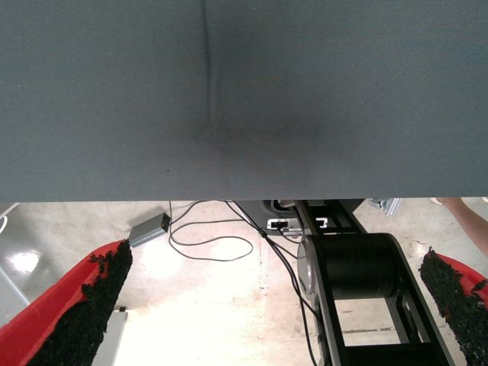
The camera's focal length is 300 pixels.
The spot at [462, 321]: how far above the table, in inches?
5.8
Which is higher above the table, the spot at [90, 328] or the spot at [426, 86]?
spot at [90, 328]
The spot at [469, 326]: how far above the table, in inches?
5.9
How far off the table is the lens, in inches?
7.3
